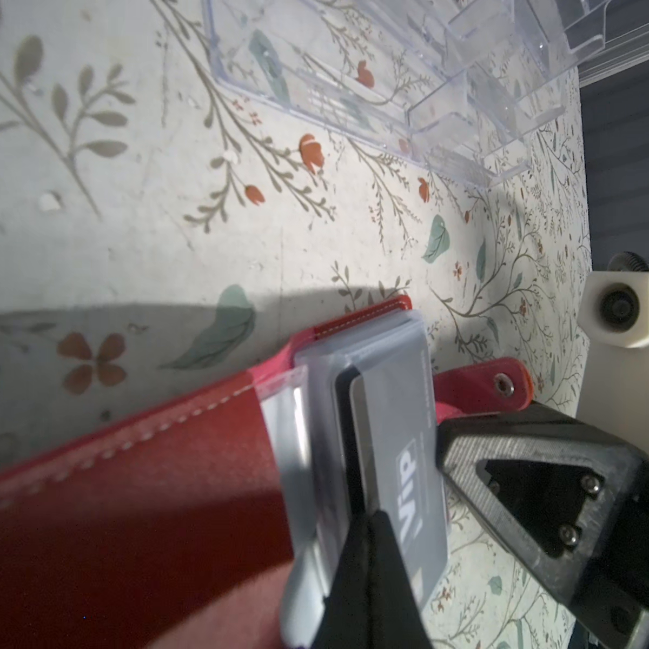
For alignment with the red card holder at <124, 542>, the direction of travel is left.
